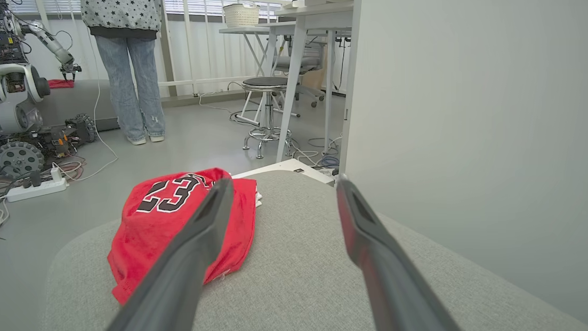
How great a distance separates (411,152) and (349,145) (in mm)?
206

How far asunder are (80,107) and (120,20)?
0.846m

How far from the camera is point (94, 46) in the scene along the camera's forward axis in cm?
213.4

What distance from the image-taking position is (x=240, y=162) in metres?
1.530

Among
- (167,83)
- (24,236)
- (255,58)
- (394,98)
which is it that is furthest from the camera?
(255,58)

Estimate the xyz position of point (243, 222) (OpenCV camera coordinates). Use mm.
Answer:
(-74, 84, 383)

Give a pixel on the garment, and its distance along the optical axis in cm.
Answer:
[148,233], 35.4 cm

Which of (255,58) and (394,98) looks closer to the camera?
(394,98)

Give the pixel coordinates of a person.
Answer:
(122, 51)

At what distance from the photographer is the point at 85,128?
1674mm

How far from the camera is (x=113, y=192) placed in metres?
1.231

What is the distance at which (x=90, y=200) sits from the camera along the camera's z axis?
1168 mm

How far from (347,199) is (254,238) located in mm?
327

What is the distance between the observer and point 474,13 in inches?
18.53

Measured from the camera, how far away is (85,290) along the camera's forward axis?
1.047 feet

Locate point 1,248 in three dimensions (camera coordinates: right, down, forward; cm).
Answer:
(-110.0, 31.6, 86.7)

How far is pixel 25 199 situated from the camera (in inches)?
45.64

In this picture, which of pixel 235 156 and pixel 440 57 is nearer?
pixel 440 57

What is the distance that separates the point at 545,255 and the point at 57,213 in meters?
1.606
